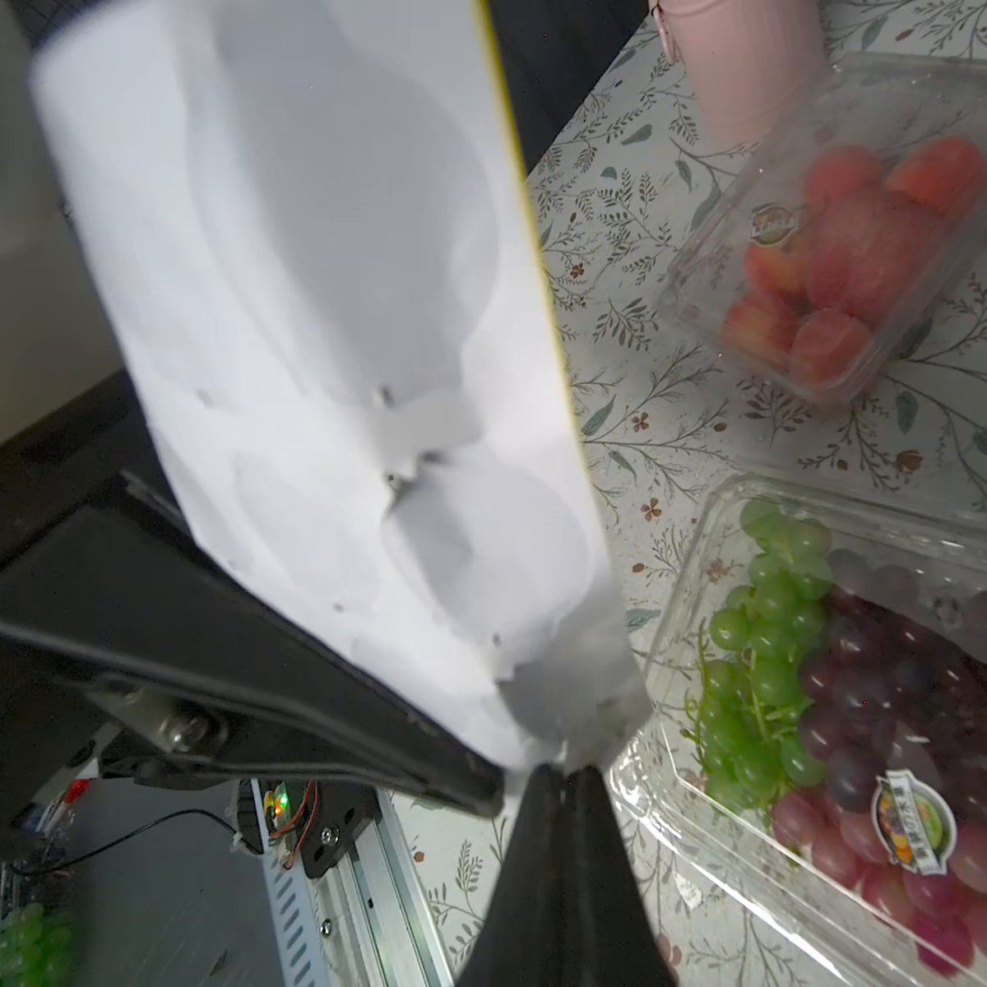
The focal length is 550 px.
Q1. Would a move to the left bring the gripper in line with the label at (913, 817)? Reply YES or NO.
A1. NO

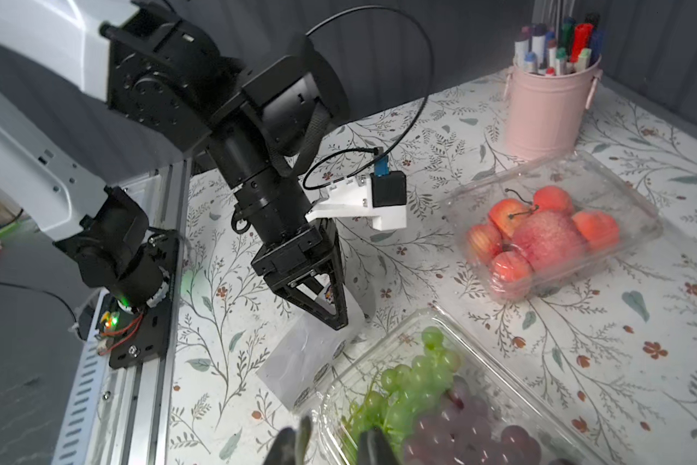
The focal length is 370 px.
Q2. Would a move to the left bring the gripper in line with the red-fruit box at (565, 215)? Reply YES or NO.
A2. NO

